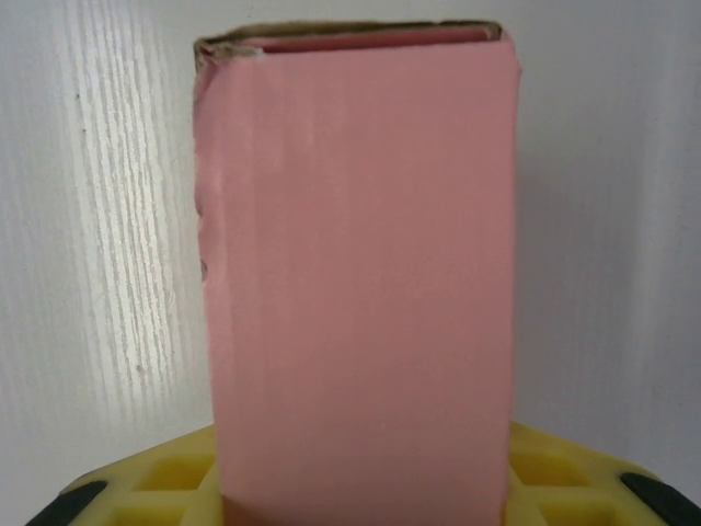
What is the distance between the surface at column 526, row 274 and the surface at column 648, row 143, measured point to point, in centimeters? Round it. 6 cm
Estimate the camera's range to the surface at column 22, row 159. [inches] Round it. 6 in
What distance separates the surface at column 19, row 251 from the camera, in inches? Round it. 6 in
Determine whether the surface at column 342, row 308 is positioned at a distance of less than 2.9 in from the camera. yes
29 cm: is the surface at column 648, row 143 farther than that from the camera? no
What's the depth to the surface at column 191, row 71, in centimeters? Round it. 14 cm
